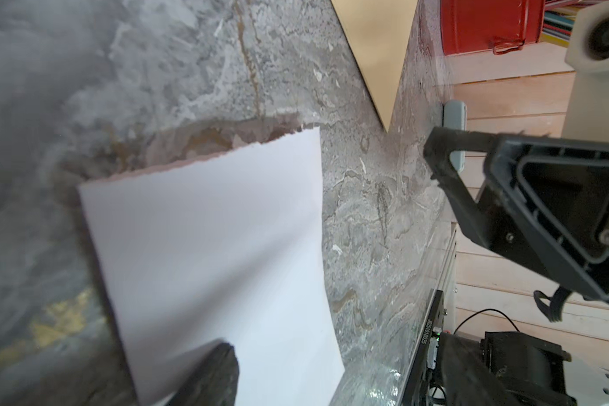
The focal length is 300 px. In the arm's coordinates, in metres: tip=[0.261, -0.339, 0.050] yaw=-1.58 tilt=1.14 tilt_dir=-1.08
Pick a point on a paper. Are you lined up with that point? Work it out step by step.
Paper: at (206, 233)
Going straight down, the gripper lands at: (263, 328)
Gap right in the picture ≈ -0.025 m
Gap up in the picture ≈ 0.038 m
Picture right, in the arm's axes = (cos(yaw), sin(yaw)) = (cos(-1.58), sin(-1.58)) = (-0.009, -1.000)
Picture up, in the arm's axes = (-sin(yaw), cos(yaw)) = (1.000, -0.009)
Move = gap right · picture right + gap up · picture up = -0.025 · (-0.009, -1.000) + 0.038 · (1.000, -0.009) = (0.038, 0.025) m
Target = tip + move = (0.261, -0.339) + (0.038, 0.025) = (0.299, -0.314) m
Distance to move = √(0.038² + 0.025²) = 0.045 m
Lined up (within 0.02 m)? 0.045 ≥ 0.02, so no
